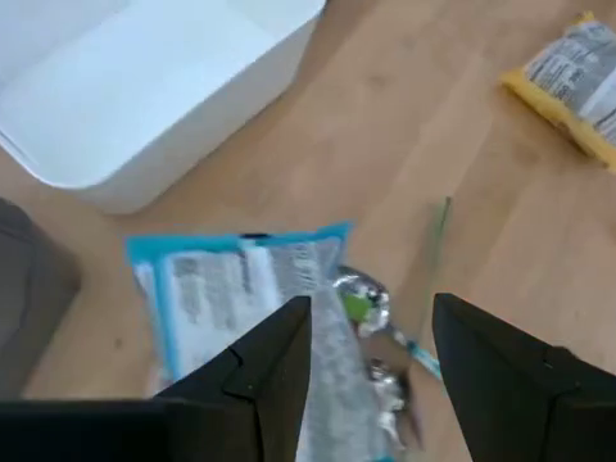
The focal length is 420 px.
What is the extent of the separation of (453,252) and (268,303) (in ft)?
0.551

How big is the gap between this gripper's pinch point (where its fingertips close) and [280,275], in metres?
0.100

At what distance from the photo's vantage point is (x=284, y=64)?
0.894ft

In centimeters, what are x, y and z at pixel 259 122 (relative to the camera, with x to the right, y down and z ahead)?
(-3.5, -7.9, 30.8)

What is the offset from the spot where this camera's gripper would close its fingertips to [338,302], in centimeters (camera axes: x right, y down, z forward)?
(0.1, 1.9, 11.9)

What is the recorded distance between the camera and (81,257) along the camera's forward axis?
26.7 centimetres

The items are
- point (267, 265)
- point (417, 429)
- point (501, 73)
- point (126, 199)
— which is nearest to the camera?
point (267, 265)

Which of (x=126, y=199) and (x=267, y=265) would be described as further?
(x=126, y=199)

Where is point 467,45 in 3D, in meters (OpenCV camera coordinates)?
(0.139, -0.162, 0.355)

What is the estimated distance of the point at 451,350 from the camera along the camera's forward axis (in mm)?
90

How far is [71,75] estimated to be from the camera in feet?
0.945

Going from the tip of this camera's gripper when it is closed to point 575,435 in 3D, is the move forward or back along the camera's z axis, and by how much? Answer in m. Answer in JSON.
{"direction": "back", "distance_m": 0.058}

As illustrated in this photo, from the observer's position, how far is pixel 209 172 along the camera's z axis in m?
0.293

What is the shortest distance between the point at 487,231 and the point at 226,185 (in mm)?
198

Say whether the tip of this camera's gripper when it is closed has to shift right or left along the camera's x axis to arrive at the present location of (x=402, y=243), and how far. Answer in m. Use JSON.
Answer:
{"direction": "right", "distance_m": 0.053}

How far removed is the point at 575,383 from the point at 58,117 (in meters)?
0.316

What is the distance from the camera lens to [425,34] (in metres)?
0.351

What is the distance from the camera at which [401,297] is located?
0.291 m

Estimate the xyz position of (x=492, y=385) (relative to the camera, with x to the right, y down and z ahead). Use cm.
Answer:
(3.3, 2.8, 7.3)

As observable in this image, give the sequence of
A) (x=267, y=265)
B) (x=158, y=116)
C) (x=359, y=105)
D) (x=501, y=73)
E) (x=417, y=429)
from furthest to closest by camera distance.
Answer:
(x=501, y=73), (x=359, y=105), (x=158, y=116), (x=417, y=429), (x=267, y=265)

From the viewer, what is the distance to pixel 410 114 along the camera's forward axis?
0.329 m

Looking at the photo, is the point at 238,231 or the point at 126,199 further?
the point at 238,231

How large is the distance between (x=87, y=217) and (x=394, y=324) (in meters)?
0.214

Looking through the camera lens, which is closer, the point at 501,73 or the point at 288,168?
the point at 288,168

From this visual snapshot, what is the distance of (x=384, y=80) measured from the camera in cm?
33.3

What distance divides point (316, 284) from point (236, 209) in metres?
0.101

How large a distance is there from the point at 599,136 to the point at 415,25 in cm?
17.6
